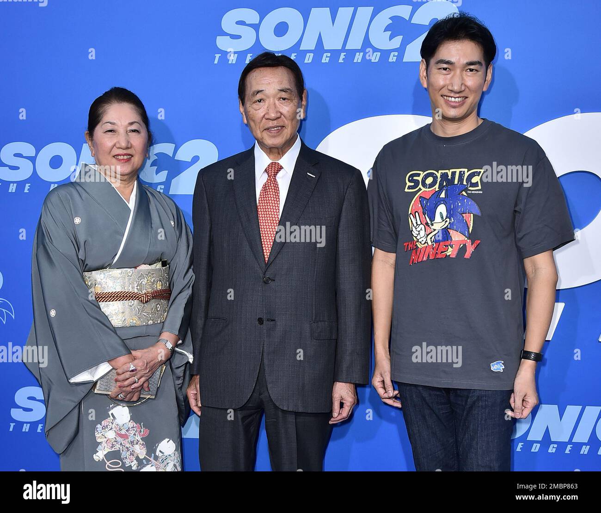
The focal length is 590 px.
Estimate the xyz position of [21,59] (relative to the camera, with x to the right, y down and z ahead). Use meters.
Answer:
(-1.55, -1.09, 3.25)

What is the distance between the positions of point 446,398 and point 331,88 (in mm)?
1670

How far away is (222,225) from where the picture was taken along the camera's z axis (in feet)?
8.75

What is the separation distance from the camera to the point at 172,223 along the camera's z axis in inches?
113

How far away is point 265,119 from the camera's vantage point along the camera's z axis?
103 inches

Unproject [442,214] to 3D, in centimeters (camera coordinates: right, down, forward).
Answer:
(60, -18, 249)

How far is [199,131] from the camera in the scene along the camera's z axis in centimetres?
317

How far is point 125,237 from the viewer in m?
2.70

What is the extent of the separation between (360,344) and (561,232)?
3.14 feet

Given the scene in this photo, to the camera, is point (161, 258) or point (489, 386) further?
point (161, 258)

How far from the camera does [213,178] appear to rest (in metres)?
2.76

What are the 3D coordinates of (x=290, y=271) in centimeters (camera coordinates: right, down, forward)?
(-4, 7, 257)

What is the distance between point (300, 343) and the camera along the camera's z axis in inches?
100

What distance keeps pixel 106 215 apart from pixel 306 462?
1.45 m

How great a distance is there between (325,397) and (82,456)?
1180 mm

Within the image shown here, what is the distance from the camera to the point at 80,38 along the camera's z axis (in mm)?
3217

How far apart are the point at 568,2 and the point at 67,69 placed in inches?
105

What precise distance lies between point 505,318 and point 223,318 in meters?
1.21

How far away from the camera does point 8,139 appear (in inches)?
129

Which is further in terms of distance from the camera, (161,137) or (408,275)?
(161,137)

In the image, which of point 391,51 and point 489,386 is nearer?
point 489,386
